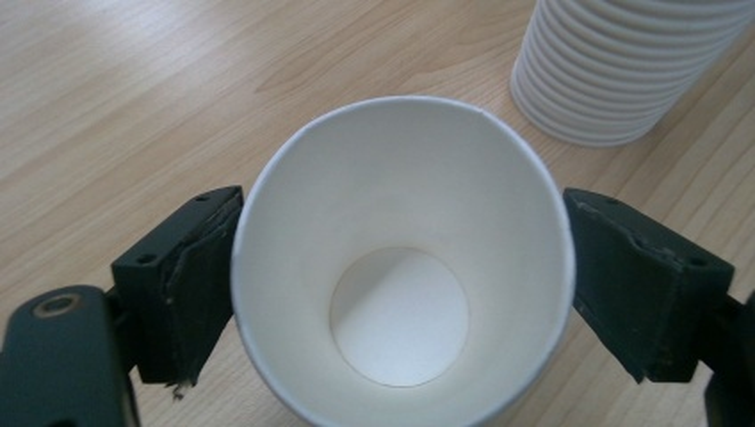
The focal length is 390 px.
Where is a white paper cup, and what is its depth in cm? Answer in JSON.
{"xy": [401, 289], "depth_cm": 14.4}
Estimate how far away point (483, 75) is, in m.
0.203
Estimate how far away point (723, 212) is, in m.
0.162
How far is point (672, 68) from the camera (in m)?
0.138
